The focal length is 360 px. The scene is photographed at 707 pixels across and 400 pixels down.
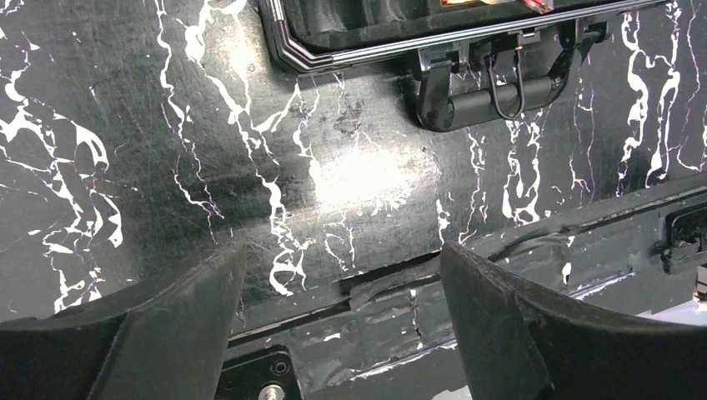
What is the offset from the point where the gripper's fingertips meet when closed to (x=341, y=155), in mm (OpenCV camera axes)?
(-2, -53, 115)

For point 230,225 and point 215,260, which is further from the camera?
point 230,225

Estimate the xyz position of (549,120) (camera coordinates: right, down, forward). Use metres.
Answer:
(0.175, -0.072, 0.309)

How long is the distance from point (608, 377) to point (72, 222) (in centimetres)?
27.4

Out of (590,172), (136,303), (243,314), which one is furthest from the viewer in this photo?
(590,172)

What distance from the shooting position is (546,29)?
0.945 feet

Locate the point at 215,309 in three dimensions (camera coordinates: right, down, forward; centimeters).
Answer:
(-4.2, 3.4, 11.5)

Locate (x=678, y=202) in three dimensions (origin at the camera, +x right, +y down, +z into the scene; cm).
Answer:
(35.8, -0.1, 38.4)

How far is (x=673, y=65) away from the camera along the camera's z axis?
13.19 inches

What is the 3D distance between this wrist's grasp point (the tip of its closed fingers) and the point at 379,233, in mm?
141

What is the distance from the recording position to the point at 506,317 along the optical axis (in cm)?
8.7

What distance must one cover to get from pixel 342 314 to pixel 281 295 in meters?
0.056

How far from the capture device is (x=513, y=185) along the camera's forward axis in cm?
31.4

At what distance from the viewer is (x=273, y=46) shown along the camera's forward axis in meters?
0.216

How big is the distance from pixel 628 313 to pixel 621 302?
21mm

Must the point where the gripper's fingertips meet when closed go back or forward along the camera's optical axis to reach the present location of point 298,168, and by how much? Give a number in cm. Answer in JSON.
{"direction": "forward", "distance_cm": 10.9}

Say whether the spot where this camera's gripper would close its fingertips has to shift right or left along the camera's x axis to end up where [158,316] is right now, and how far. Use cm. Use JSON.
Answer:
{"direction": "left", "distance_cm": 4.0}

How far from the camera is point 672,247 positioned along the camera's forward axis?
382mm

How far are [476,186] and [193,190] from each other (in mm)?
221

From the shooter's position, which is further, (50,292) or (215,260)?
(50,292)

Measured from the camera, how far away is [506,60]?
259mm

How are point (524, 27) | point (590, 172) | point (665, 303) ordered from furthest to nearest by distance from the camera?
point (665, 303) → point (590, 172) → point (524, 27)

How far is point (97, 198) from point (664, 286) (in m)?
0.552

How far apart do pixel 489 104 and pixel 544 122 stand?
0.079 m

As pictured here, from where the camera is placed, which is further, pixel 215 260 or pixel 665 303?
pixel 665 303

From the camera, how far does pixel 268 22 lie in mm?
214

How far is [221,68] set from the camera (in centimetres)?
23.0
